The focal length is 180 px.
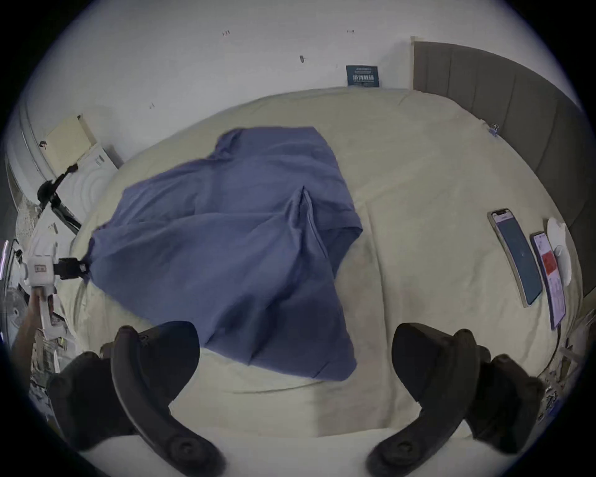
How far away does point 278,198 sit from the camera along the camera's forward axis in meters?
0.214

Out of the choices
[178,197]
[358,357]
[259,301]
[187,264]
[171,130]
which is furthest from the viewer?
[171,130]

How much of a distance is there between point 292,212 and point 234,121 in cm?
52.9

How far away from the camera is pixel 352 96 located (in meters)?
0.465

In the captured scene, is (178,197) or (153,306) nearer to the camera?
(153,306)

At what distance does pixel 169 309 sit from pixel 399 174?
0.338 metres

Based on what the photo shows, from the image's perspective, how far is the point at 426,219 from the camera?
0.546 ft

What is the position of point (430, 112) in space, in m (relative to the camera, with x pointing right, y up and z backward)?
(0.362, 0.348, -0.309)

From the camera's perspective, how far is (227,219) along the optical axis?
0.703 ft

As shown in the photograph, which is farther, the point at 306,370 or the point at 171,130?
the point at 171,130

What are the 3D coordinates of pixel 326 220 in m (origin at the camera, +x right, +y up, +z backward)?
(0.029, 0.019, -0.179)

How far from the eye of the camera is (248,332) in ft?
0.452

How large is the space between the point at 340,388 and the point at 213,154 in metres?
0.403

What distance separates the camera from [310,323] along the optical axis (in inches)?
5.35

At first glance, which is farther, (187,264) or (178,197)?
(178,197)

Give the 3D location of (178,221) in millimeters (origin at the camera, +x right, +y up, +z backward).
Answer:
(-186, 27, -232)

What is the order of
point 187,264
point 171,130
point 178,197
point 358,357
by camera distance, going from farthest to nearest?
point 171,130 → point 178,197 → point 187,264 → point 358,357

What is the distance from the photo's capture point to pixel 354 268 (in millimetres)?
155

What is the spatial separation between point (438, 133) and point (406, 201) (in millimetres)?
245

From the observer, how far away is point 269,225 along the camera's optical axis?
7.53 inches

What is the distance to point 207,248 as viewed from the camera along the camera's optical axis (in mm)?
195

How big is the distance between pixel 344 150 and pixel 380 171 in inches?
3.00

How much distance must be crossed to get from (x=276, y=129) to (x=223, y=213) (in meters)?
0.203
